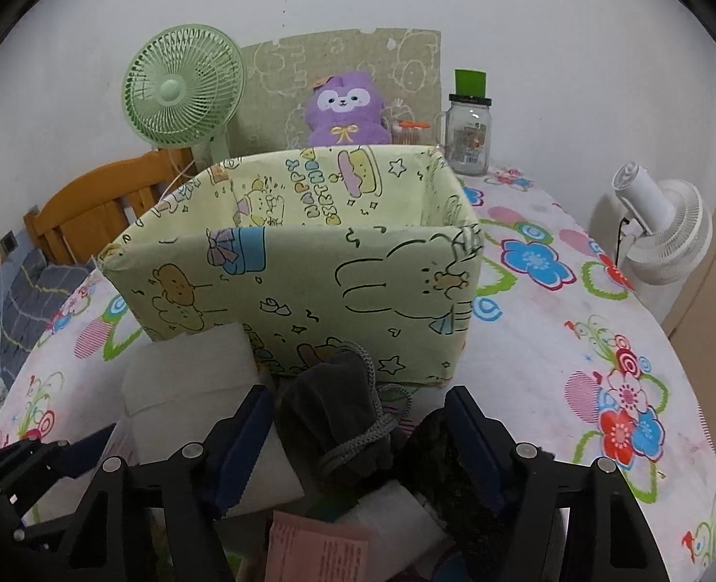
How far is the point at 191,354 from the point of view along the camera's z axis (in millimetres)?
120

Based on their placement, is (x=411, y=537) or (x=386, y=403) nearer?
(x=411, y=537)

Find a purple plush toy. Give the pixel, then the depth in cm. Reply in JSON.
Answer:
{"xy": [344, 110], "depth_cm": 43.1}

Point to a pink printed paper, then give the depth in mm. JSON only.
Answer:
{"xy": [312, 558], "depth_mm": 76}

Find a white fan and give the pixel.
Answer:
(661, 229)

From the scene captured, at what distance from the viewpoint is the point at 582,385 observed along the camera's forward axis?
14.5 cm

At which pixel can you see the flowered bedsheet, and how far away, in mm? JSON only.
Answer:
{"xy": [555, 369], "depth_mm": 158}

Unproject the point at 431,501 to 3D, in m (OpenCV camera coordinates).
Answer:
(0.029, 0.081, 0.093)

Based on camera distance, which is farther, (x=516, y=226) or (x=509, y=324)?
(x=516, y=226)

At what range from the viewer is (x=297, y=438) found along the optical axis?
0.449 ft

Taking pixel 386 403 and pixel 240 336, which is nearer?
pixel 240 336

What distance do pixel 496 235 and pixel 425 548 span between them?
0.942 ft

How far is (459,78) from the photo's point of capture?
0.37 m

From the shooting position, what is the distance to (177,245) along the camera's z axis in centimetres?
11.0

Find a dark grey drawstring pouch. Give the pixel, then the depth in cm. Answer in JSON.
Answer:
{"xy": [334, 418], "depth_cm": 10.6}

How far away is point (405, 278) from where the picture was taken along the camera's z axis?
110mm

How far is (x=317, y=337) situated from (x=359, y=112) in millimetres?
436

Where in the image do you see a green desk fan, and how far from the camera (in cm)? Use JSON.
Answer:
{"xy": [181, 95], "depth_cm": 30.7}

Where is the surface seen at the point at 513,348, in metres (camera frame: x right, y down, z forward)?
(0.102, 0.037, 0.175)

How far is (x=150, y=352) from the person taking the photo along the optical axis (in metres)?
0.12

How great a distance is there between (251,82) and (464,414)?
668 millimetres

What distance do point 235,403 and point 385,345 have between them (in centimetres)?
7.2

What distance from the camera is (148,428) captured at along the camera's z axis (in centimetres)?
9.6
